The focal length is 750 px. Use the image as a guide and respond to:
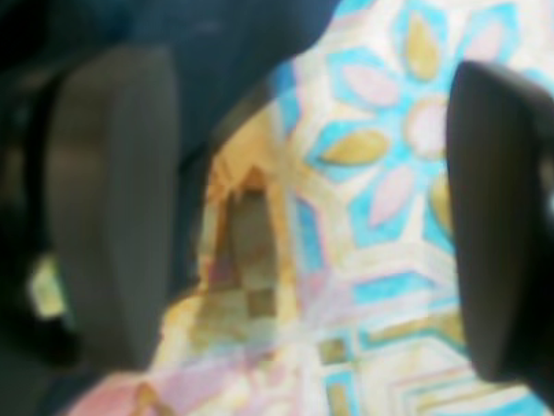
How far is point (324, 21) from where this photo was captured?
0.193 metres

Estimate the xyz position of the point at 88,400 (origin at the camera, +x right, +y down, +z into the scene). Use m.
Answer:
(-0.050, 0.051, 0.208)

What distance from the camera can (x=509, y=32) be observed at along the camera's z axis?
0.196m

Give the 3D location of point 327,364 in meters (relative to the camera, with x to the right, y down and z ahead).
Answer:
(0.014, 0.041, 0.204)

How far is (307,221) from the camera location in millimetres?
202

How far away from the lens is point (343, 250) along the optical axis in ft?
0.662

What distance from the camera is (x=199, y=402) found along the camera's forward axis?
0.206m

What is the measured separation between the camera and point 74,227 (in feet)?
0.275

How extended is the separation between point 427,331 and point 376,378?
1.8cm

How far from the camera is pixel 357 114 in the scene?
0.653ft

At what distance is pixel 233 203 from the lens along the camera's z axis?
202 millimetres

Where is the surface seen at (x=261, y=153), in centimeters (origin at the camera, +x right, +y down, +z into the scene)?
(-0.4, -1.5, 20.1)

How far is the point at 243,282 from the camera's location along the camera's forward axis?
8.01 inches
